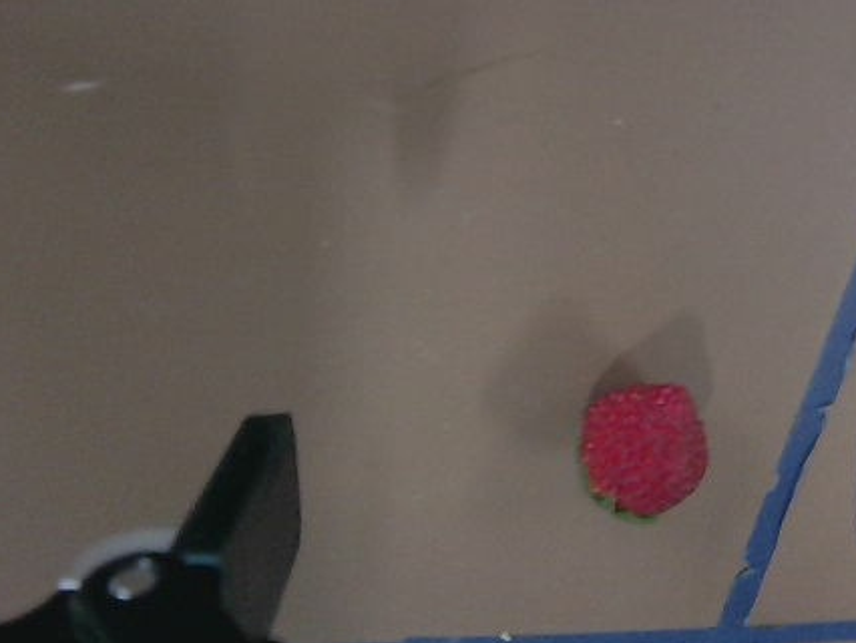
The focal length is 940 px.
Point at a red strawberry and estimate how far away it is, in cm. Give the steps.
Position in the image: (642, 435)
Edge pixels: (627, 389), (662, 511)
Size in the image = sqrt((662 - 627)**2 + (511 - 389)**2) = 127 px
Physical size ~ 3.1 cm
Distance from the camera = focal length * physical size / size in the image = 940 * 3.1 / 127 = 22.9 cm
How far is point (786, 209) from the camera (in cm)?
23.0
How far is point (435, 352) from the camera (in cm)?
23.1
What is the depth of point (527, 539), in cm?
26.6
